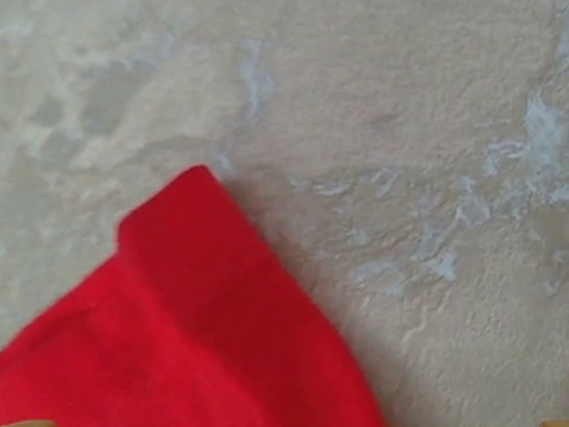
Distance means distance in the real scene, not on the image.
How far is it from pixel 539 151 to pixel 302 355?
0.053 m

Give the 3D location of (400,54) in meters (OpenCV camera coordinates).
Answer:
(0.021, -0.028, 0.118)

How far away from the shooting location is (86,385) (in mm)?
142

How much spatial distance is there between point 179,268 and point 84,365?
0.036 m

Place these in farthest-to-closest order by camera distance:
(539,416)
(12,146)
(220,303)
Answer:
(12,146) → (220,303) → (539,416)

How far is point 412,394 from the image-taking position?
112mm

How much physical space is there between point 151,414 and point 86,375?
19mm

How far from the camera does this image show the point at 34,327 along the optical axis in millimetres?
151

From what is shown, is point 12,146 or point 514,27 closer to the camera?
point 514,27

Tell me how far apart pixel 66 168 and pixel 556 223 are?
0.106 m

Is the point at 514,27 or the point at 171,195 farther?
the point at 171,195

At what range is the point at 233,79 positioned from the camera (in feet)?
0.437

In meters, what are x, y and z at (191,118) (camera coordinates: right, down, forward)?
(-0.019, -0.020, 0.137)

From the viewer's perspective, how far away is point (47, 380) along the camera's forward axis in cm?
14.6

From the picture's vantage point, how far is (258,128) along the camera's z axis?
0.426ft

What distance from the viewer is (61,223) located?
0.496 feet

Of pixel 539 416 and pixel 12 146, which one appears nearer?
pixel 539 416

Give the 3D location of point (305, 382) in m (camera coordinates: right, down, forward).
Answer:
(0.004, 0.030, 0.117)

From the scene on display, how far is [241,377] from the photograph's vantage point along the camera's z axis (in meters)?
0.120

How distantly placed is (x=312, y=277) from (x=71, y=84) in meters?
0.075

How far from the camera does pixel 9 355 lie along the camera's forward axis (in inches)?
6.03

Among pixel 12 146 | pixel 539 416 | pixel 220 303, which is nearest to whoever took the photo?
pixel 539 416
